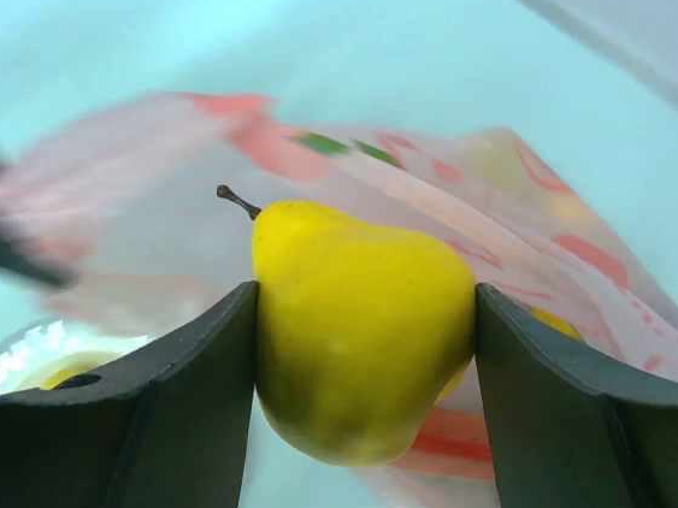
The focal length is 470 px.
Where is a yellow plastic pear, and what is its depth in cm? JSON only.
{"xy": [365, 307], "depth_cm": 12.4}
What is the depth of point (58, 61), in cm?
47.0
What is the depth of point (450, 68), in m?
0.45
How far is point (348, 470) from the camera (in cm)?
34.5
